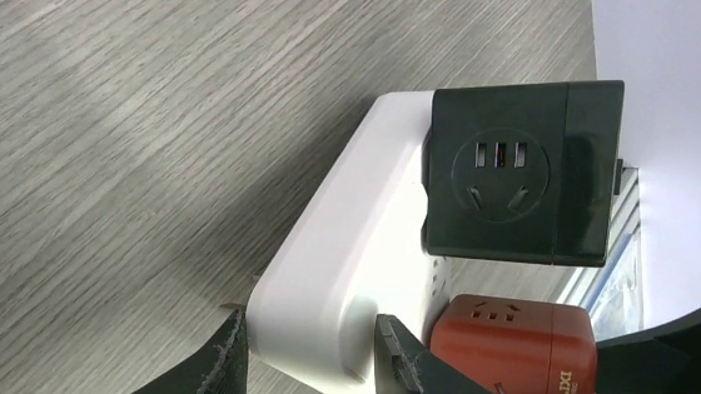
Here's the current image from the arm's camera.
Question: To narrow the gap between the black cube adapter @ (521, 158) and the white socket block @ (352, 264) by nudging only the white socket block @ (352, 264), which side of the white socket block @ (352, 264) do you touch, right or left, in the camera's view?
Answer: left

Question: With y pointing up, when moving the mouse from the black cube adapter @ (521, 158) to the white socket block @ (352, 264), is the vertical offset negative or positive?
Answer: negative

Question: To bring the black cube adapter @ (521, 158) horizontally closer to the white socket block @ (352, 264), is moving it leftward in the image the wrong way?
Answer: no

